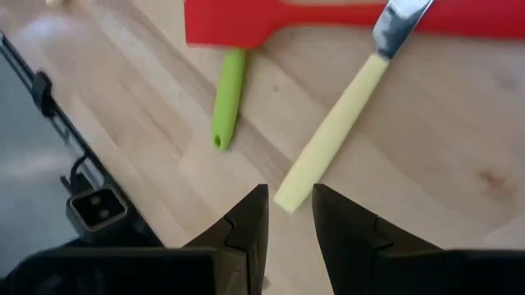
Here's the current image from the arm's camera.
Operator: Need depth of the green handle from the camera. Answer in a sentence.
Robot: The depth at the green handle is 18.8 cm.
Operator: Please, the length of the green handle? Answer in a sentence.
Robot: The estimated length of the green handle is 7.7 cm.
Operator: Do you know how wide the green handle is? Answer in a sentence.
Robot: The physical width of the green handle comes out to 1.9 cm.
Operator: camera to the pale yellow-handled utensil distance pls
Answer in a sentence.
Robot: Looking through the camera, the pale yellow-handled utensil is about 15.7 cm away.
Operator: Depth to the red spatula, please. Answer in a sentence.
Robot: Measured from the camera, the red spatula is 15.3 cm away.
